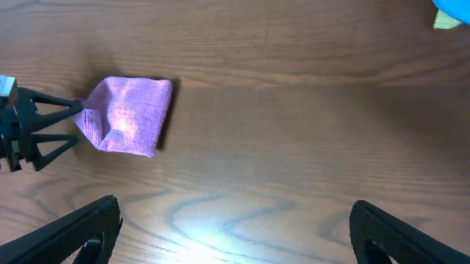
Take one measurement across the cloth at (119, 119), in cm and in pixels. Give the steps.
True size: about 13.1 cm
Opposite edges: (116, 151), (125, 78)
Size in pixels = sqrt((125 - 116)^2 + (151 - 78)^2) = 74 px
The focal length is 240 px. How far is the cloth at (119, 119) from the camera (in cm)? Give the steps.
Depth = focal length * true size / size in pixels = 240 * 13.1 / 74 = 42.5 cm
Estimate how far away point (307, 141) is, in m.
0.352
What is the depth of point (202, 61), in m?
0.431
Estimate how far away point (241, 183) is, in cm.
36.2
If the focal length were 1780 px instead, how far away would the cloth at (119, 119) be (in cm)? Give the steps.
Depth = focal length * true size / size in pixels = 1780 * 13.1 / 74 = 315.1 cm
